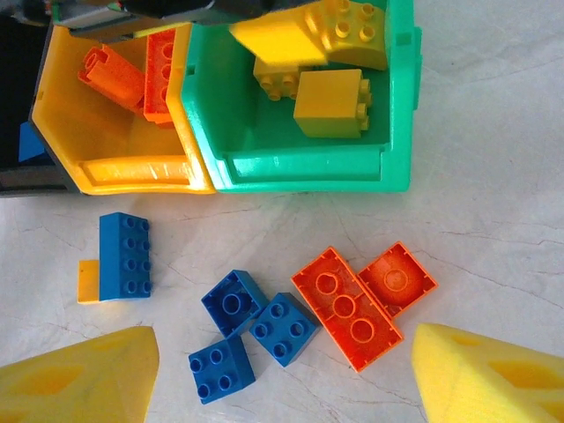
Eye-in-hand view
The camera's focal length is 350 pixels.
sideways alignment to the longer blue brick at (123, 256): left 11.5cm
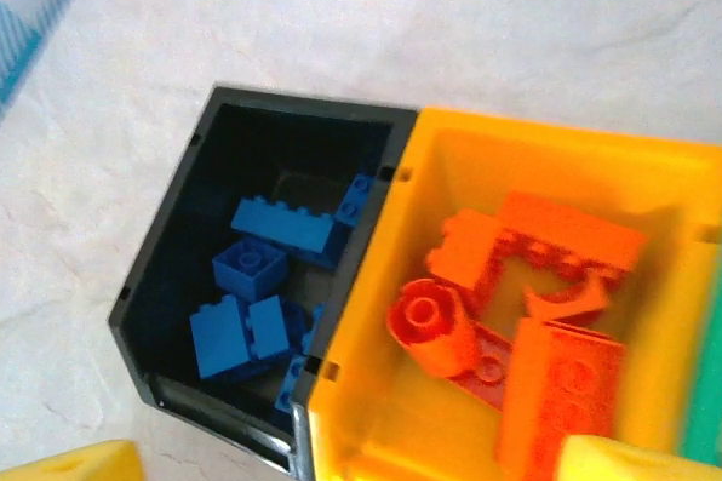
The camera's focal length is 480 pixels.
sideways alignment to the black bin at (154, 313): left 10.3cm
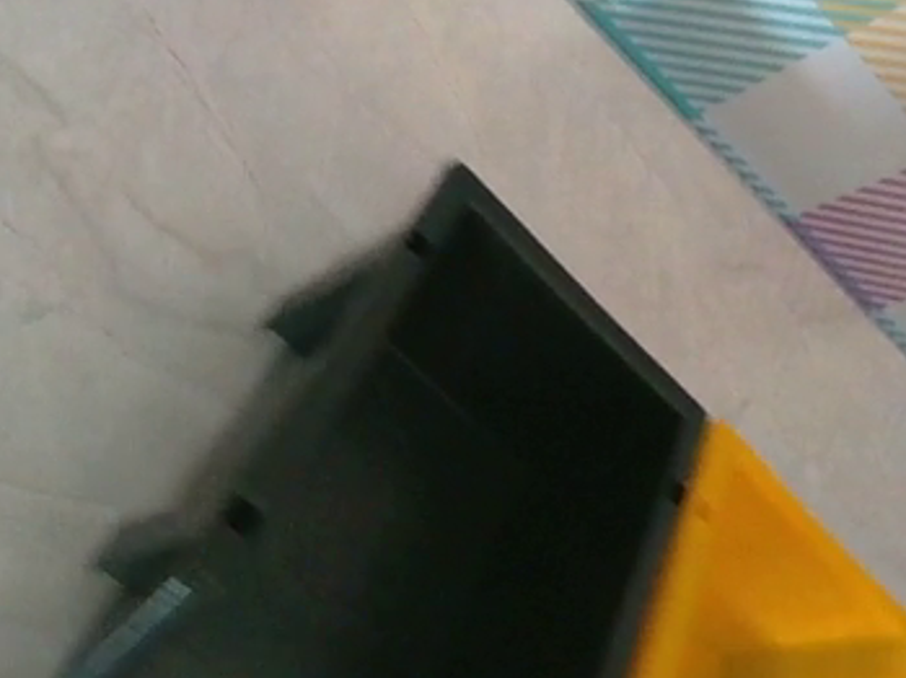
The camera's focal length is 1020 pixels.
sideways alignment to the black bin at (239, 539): left 4.9cm
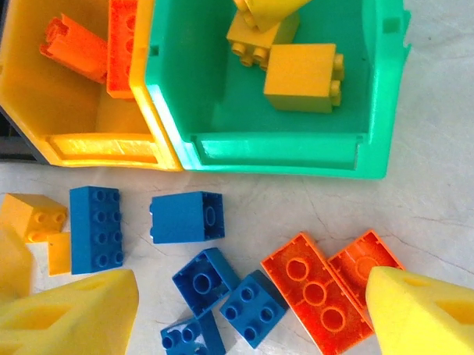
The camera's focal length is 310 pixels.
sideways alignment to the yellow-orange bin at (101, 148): left 10.3cm
